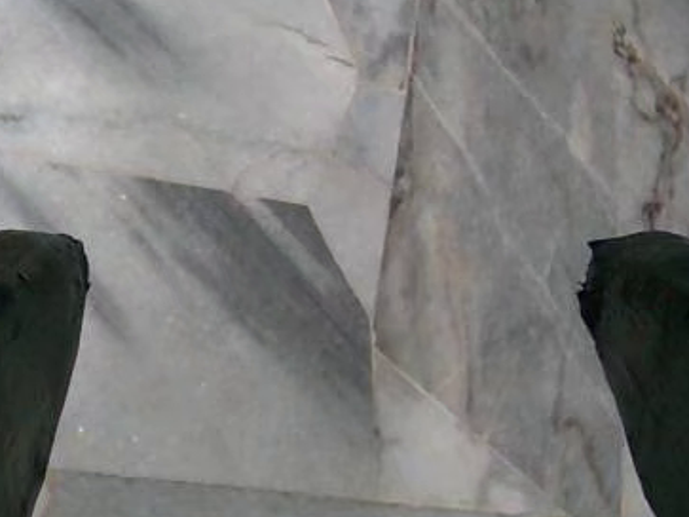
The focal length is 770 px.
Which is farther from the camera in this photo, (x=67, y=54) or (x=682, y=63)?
(x=682, y=63)

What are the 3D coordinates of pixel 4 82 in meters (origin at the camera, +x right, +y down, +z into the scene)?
(-0.370, -0.192, 0.794)

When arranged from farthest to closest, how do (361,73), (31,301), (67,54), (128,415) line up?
(361,73) → (67,54) → (128,415) → (31,301)

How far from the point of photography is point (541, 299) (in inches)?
36.54

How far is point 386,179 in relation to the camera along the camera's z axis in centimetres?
91.4

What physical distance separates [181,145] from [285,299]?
0.209m

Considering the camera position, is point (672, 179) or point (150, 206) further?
point (672, 179)

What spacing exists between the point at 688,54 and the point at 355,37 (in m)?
0.539

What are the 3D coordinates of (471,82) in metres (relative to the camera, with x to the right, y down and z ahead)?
(0.167, -0.232, 1.011)

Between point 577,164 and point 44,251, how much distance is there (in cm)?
99.7

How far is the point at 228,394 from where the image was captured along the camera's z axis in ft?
2.508

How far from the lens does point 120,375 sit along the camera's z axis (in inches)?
28.82

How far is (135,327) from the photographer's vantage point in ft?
2.472

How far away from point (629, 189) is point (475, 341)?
1.085 ft

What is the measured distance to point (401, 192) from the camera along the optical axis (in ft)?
3.001

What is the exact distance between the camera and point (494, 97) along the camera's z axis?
1.013 m

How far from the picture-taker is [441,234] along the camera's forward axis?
91.2 cm

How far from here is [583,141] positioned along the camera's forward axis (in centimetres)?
103.7

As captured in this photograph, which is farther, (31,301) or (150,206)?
(150,206)

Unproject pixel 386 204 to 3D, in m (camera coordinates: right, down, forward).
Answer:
(0.049, -0.064, 0.902)

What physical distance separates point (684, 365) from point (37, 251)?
7.2cm

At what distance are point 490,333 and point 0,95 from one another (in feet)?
1.983

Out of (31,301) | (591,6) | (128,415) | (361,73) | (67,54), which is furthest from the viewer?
(591,6)
